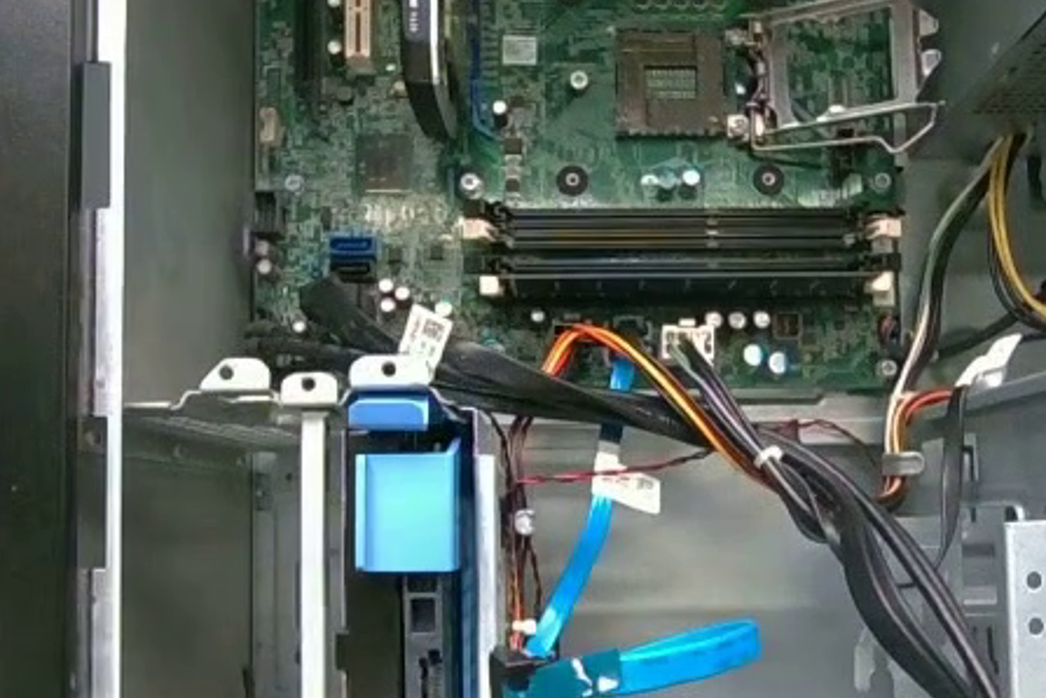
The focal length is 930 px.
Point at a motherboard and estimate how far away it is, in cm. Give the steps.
Position in the image: (523, 90)
Opposite edges: (258, 145), (899, 145)
Apparent span = 899 - 258 = 641 px
Physical span ~ 23.9 cm
Depth = focal length * physical span / apparent span = 930 * 23.9 / 641 = 34.7 cm
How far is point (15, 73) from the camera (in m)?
0.190
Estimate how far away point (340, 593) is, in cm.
21.2
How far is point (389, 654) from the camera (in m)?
0.209
